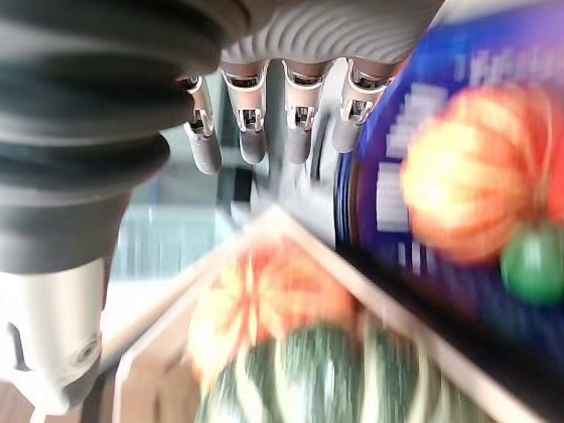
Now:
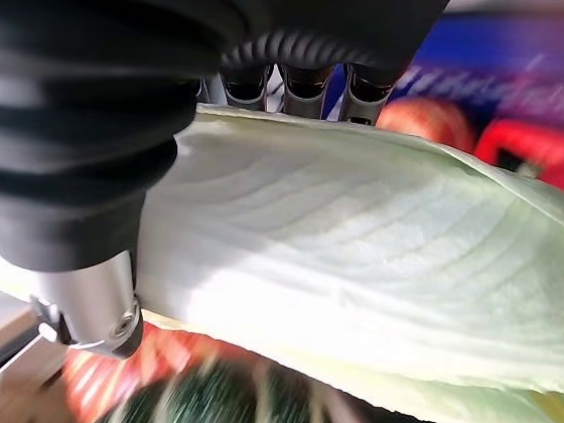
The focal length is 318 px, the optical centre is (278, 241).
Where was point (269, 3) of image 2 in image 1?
on the gripper
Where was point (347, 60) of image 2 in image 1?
on the gripper
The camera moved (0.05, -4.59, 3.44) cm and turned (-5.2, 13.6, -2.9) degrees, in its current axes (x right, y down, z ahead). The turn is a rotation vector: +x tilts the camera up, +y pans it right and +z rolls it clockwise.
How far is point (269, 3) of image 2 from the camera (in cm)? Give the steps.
Same point in image 1: it moves with the camera, so can't triangulate
Depth by eye ≈ 5.8 cm
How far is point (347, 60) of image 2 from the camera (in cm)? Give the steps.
Same point in image 1: it moves with the camera, so can't triangulate
Depth by eye ≈ 8.8 cm
